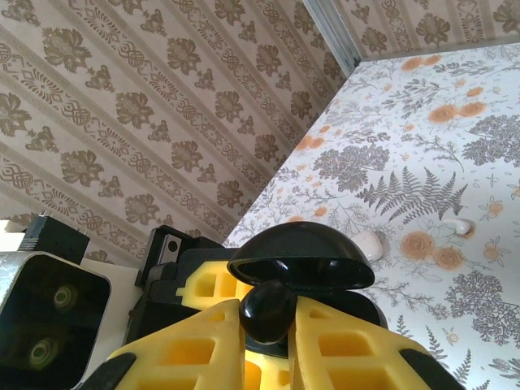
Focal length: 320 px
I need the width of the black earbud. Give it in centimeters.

1.3 cm.

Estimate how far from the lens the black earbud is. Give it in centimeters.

7.7 cm.

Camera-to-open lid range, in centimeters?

9.2 cm.

